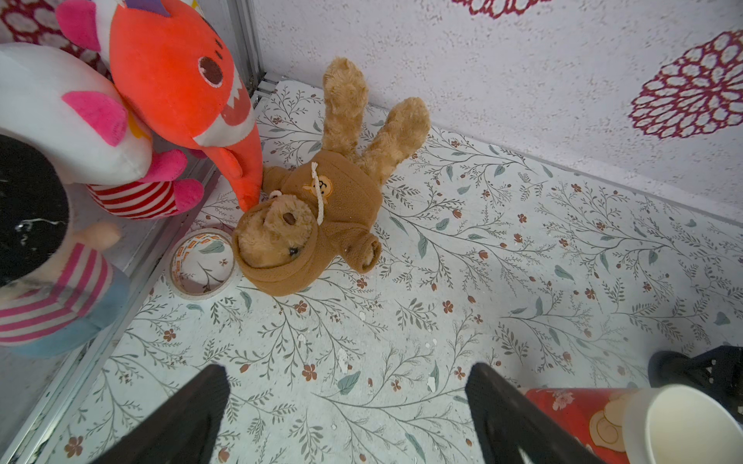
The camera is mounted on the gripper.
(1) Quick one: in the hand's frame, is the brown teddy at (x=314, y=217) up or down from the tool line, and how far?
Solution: It's 0.034 m down in the gripper's frame.
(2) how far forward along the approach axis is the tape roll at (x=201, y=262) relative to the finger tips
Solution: Approx. 0.237 m.
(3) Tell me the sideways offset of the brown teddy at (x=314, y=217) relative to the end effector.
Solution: About 0.046 m to the left.
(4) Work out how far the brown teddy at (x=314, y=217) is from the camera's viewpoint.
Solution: Roughly 0.296 m from the viewpoint.
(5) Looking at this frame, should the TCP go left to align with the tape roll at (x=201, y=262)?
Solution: yes
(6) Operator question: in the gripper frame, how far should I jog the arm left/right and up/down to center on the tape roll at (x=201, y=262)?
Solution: Shift 0.208 m to the left and 0.111 m down.
